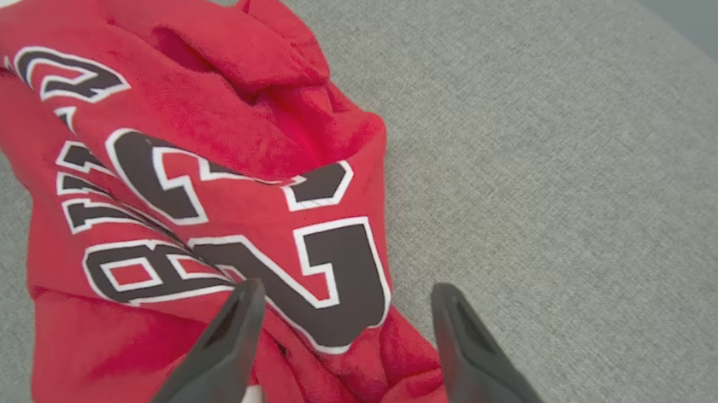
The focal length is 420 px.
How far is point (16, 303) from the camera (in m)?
0.192
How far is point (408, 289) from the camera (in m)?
0.182
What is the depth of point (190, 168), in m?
0.136
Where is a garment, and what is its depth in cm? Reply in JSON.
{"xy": [147, 147], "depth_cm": 13.8}
